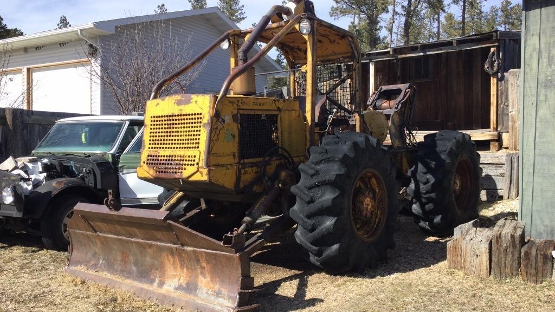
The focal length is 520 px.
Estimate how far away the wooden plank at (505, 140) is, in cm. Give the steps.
Edge pixels: (505, 132), (505, 148)
True size ≈ 32.7 cm
Apparent size = 148 − 132 = 16 px
Depth = focal length × true size ÷ apparent size = 520 × 32.7 ÷ 16 = 1062.8 cm
